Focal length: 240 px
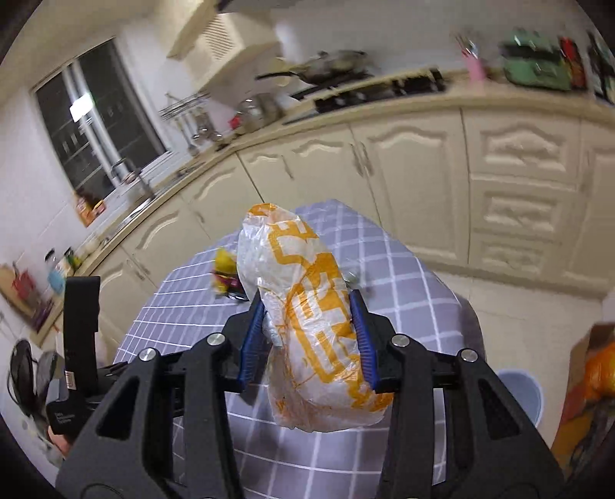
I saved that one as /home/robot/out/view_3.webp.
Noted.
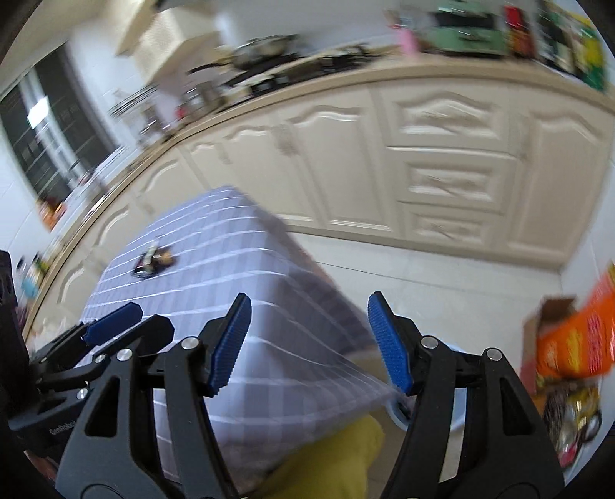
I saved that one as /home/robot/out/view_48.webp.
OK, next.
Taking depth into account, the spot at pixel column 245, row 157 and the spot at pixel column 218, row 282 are 94.2 cm apart.
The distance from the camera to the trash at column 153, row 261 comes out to 32.3 cm.
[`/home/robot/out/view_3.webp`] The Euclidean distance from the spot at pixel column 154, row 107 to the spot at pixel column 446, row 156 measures 191.9 cm.
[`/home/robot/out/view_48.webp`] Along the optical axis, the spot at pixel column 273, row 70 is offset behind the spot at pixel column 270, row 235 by 46.0 cm.
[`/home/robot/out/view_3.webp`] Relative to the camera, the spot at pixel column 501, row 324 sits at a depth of 66.4 cm.
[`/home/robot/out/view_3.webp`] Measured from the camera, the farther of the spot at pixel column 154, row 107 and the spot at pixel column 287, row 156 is the spot at pixel column 154, row 107.
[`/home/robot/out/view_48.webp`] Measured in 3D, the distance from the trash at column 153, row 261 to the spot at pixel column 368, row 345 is 37.7 cm.
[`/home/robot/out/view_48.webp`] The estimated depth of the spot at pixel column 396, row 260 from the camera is 102.3 cm.
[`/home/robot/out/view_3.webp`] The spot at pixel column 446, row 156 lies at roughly 63.1 cm from the camera.
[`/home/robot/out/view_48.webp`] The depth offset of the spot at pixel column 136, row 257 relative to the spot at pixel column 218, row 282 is 15.2 cm.
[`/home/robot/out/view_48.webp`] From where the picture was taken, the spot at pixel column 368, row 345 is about 35.6 cm away.
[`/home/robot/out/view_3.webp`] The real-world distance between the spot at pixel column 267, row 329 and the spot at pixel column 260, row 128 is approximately 165.0 cm.
